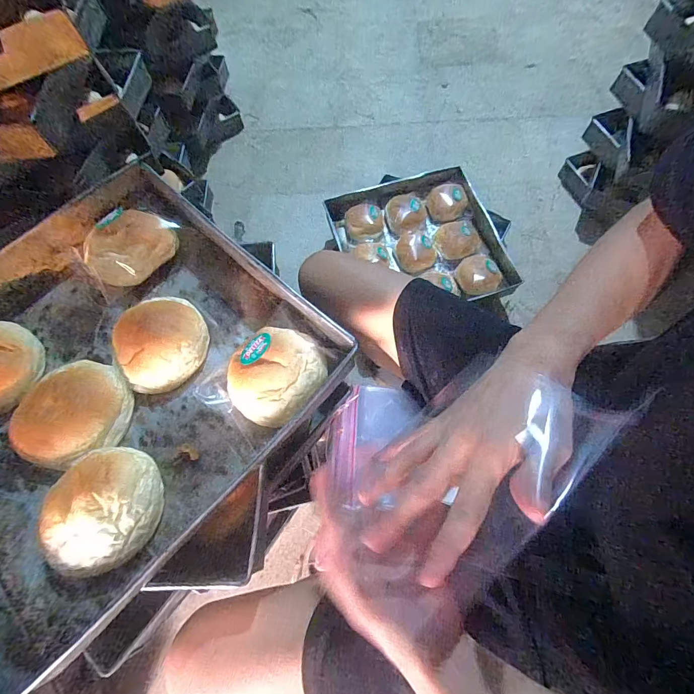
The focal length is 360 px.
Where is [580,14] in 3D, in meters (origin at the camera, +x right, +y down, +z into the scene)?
(0.921, -1.308, 1.414)

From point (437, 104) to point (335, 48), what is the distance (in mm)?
476

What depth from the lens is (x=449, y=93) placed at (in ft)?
4.06

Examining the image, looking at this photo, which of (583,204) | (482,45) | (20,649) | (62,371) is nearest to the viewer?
(20,649)

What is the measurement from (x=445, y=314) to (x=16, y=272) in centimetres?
53.8

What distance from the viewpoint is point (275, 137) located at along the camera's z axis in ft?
3.88

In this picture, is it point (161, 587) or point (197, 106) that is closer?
point (161, 587)

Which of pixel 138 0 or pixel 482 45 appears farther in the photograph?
pixel 482 45

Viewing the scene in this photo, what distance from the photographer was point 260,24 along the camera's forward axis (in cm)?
142.2

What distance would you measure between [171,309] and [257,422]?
0.17 meters

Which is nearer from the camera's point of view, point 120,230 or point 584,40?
point 120,230

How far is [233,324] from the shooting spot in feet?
1.45

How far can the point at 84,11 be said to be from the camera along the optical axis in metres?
0.64

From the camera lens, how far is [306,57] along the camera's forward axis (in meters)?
1.31

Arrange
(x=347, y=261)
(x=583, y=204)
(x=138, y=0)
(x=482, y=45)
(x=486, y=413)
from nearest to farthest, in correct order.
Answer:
(x=486, y=413), (x=347, y=261), (x=138, y=0), (x=583, y=204), (x=482, y=45)

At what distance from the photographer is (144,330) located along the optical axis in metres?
0.39

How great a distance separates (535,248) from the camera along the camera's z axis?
1.01 meters

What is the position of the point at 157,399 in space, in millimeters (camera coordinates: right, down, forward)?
(-217, 60, 411)

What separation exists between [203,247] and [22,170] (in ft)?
1.47

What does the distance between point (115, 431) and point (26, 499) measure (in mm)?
107

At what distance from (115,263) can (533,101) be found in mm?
1399

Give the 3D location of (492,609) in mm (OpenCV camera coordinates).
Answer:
(131, 237, 325)

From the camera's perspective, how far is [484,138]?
116.3 centimetres
